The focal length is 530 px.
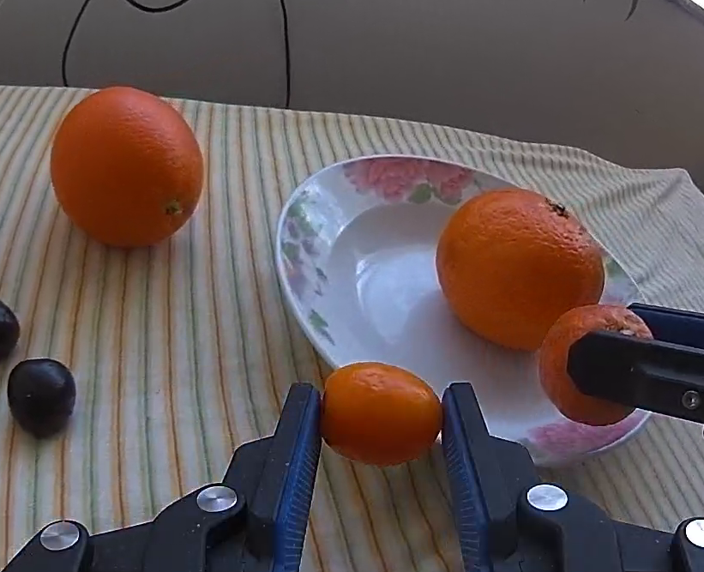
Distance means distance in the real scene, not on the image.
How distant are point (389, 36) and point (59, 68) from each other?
34.2 cm

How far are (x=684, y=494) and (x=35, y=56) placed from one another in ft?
1.991

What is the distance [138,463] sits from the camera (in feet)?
0.484

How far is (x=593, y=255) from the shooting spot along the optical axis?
19.5cm

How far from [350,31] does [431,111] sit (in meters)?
0.140

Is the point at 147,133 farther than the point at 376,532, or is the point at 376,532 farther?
the point at 147,133

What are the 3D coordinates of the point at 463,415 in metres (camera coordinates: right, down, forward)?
(0.021, 0.025, 0.097)

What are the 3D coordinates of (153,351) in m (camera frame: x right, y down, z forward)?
(-0.072, 0.024, 0.182)

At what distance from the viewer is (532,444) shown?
0.159 meters

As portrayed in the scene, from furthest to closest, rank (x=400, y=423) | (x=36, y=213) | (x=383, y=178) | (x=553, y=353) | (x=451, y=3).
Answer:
(x=451, y=3)
(x=383, y=178)
(x=36, y=213)
(x=553, y=353)
(x=400, y=423)

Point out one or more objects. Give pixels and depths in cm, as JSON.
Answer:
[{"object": "flowered plate", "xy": [341, 243], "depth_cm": 22.6}, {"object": "small smooth orange fruit", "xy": [382, 414], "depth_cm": 10.3}]

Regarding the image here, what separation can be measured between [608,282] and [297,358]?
0.522 feet

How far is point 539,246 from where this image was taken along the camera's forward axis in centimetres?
18.7

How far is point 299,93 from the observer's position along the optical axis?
0.533 m

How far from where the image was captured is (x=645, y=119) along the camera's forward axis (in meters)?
0.639

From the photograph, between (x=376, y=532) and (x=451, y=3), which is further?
(x=451, y=3)

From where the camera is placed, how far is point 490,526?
0.068 metres

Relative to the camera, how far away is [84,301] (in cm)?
18.8
